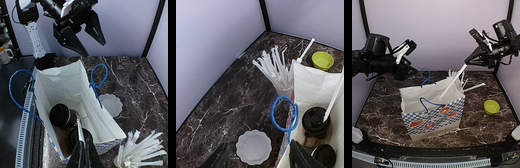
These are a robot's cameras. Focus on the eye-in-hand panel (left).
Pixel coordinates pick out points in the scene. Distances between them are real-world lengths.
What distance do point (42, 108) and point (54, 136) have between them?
0.293 feet

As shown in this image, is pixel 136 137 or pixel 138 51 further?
pixel 138 51

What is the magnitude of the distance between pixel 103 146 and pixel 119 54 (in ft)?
2.590

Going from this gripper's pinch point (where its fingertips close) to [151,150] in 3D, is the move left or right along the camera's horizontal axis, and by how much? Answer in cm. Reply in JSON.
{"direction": "right", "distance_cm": 19.4}

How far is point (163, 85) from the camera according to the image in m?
0.687

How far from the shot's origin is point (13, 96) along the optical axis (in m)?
0.612

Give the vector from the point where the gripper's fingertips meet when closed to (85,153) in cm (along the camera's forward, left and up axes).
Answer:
(-1.9, -0.1, 0.4)

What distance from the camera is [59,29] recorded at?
0.246 meters

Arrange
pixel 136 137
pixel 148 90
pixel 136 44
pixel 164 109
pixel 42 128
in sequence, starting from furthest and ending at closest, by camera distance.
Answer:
pixel 136 44
pixel 148 90
pixel 164 109
pixel 42 128
pixel 136 137

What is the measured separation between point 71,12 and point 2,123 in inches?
23.56

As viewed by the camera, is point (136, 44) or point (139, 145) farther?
point (136, 44)

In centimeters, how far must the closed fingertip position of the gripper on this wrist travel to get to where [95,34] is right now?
25.7

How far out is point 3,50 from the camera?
0.754 meters

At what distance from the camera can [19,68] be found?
0.754 metres

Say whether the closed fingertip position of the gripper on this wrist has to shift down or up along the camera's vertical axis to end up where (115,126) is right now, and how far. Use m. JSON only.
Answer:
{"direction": "down", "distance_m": 0.045}

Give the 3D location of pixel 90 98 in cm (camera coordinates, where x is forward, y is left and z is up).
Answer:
(35.9, -1.9, -4.4)

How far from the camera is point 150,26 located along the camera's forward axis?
717 millimetres

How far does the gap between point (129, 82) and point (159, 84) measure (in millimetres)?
227

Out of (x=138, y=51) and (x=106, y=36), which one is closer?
(x=106, y=36)

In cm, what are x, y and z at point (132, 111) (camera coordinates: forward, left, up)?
(57.2, -24.7, -14.1)

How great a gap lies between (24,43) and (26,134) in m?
0.633

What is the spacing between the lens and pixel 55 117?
16.32 inches

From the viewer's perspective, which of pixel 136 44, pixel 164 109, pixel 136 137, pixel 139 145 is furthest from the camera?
pixel 136 44

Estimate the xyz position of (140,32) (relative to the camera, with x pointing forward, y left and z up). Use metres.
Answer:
(0.761, -0.416, 0.378)

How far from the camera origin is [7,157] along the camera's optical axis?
15.59 inches

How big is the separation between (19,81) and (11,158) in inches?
18.23

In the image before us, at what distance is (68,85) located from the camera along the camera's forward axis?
1.555 ft
